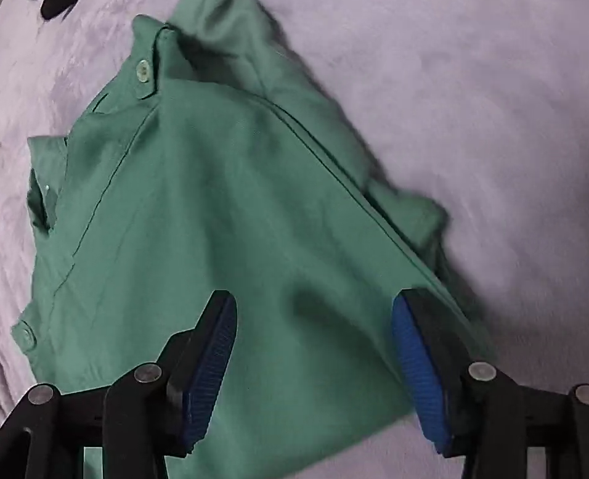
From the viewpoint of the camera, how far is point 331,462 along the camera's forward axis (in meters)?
0.167

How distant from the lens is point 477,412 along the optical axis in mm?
69

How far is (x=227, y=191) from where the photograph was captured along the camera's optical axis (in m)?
0.171

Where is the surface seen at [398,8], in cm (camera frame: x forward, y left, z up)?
(13.1, -4.2, 9.5)

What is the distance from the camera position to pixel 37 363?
39.1 cm

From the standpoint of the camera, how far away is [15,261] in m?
0.482

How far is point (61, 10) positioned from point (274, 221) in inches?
16.60

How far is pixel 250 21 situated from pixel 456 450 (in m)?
0.197

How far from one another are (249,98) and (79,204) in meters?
0.177

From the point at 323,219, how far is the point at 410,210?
0.035 m

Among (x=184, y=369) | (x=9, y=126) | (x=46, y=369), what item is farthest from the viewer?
(x=9, y=126)

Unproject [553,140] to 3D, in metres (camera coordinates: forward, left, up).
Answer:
(0.103, -0.087, 0.031)

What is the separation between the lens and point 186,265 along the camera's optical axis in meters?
0.185

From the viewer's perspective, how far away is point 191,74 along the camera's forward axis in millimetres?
183

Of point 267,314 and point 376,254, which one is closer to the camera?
point 376,254

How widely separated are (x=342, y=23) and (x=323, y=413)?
17.3cm

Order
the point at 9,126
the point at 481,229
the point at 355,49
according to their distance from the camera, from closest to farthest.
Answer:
the point at 481,229, the point at 355,49, the point at 9,126

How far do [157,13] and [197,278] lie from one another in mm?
196

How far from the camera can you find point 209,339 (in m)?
0.101

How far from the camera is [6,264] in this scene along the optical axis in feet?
1.717

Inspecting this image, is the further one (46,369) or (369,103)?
(46,369)

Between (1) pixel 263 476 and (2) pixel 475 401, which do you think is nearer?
(2) pixel 475 401

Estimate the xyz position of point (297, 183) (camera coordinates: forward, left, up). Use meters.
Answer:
(0.156, -0.001, 0.023)
